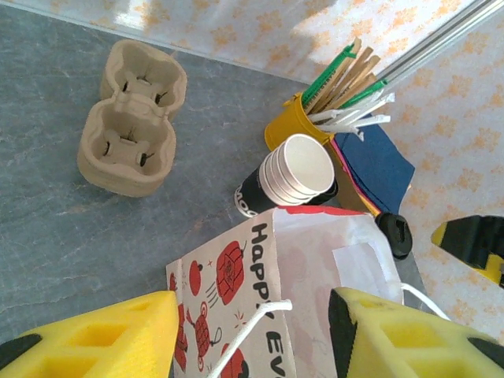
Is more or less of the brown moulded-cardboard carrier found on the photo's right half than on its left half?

Less.

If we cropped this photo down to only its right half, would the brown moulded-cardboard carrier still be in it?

No.

